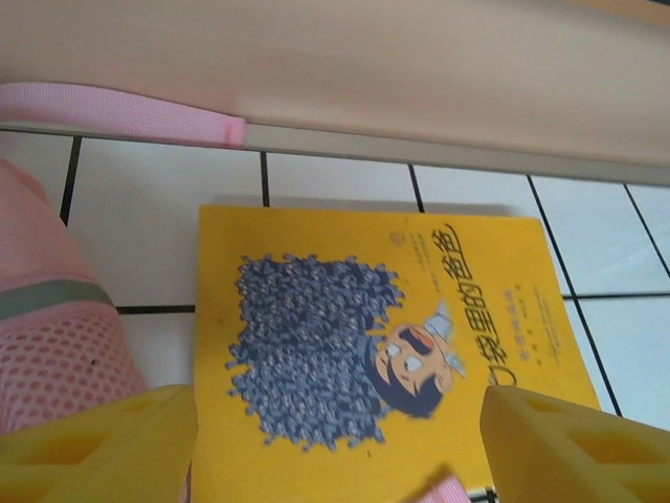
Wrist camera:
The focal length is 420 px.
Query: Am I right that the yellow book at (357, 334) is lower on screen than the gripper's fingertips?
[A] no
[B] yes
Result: [A]
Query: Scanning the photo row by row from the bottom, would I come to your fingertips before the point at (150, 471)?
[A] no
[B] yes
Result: [A]
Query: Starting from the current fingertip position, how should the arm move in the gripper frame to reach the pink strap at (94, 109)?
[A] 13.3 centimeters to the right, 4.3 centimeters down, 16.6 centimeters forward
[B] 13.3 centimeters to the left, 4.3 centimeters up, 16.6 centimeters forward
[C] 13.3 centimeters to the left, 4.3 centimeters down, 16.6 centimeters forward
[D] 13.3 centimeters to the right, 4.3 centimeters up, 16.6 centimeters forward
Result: [B]
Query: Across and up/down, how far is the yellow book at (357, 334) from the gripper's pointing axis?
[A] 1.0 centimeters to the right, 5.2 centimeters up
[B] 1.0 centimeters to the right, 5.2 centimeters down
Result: [B]
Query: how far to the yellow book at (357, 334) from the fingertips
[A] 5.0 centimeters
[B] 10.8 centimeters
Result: [B]
